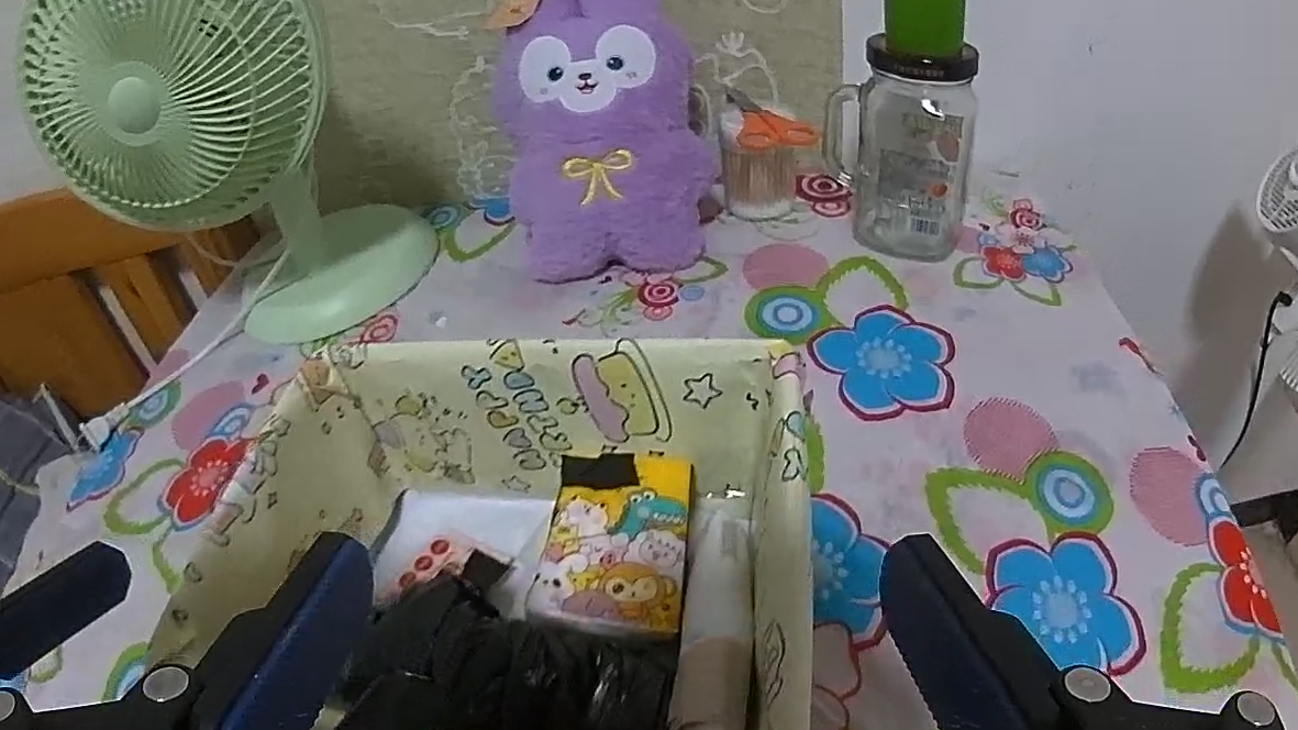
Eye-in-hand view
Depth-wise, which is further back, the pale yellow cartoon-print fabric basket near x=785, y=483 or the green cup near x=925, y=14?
Probably the green cup.

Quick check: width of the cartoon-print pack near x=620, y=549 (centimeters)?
Maybe 4.8 centimeters.

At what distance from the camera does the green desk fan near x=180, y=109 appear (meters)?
It's about 0.294 meters away.

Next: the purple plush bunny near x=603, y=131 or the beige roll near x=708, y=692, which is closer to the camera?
The beige roll is nearer the lens.

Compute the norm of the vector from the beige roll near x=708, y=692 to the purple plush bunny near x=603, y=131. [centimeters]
About 33.3 centimeters, straight-line.

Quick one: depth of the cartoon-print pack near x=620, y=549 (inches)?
Somewhere near 8.8 inches.

